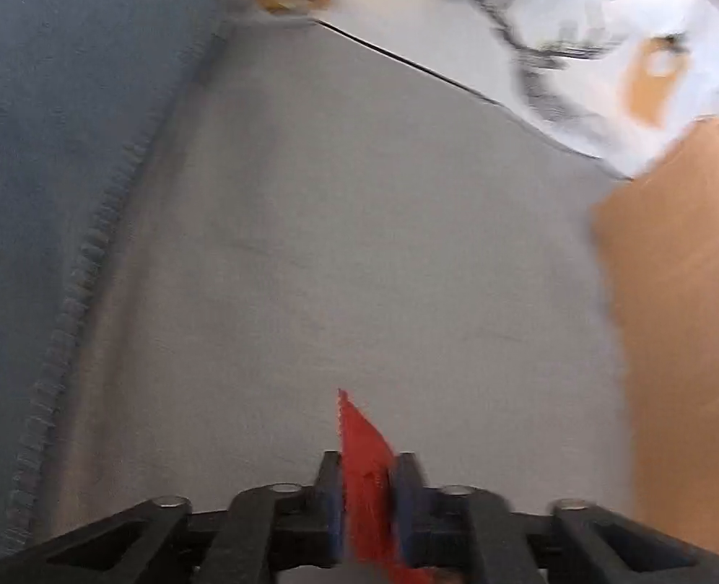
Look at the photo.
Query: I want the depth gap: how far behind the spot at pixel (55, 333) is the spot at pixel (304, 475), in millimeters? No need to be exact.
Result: 43 mm
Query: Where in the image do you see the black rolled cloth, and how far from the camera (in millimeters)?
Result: not in this picture
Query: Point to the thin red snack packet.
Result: (367, 502)
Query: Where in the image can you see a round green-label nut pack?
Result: not in frame
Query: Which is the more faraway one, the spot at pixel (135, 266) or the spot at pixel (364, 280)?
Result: the spot at pixel (364, 280)
